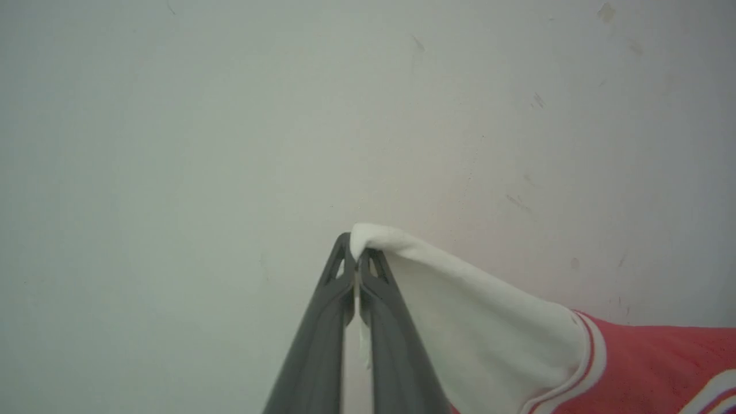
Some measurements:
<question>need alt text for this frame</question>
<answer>A dark gripper pinching the white part of a red and white cloth against a pale, scuffed background.</answer>
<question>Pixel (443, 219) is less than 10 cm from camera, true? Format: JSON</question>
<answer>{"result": false}</answer>
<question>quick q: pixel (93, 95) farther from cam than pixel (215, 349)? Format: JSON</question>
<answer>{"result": false}</answer>
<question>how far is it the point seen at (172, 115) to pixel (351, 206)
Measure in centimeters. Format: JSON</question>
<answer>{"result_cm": 17.5}</answer>
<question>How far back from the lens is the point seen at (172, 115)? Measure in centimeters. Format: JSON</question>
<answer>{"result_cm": 23.8}</answer>
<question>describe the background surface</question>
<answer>It's a plain, pale grey-white surface with a few small marks and scuffs.</answer>
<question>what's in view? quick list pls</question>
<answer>A dark two-fingered gripper, a red and white piece of fabric held at its tip, and a plain pale surface with some scuffs.</answer>
